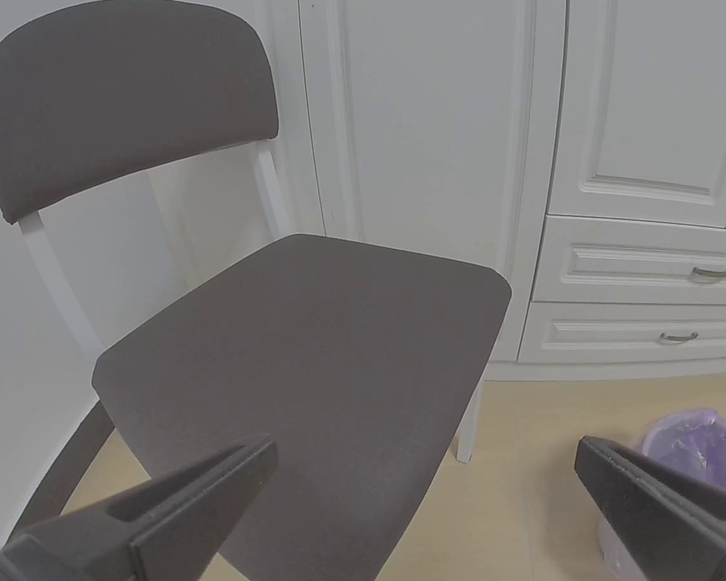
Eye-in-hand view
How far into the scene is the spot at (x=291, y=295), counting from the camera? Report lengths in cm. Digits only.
38.6

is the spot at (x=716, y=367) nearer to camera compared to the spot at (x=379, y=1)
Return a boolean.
false

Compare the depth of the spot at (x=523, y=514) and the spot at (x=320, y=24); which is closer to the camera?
spot at (x=320, y=24)

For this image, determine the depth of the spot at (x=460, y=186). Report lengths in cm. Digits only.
51.9

